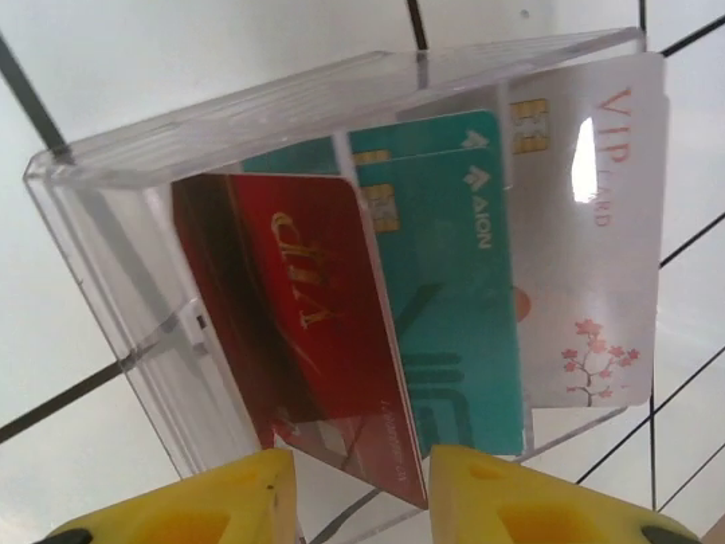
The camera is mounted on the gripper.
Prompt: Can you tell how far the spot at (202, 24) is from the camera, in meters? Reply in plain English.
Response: Around 0.122m.

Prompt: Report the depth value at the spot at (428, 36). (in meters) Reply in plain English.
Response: I'd say 0.154m.

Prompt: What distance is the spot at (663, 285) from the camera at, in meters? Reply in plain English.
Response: Maybe 0.268m.

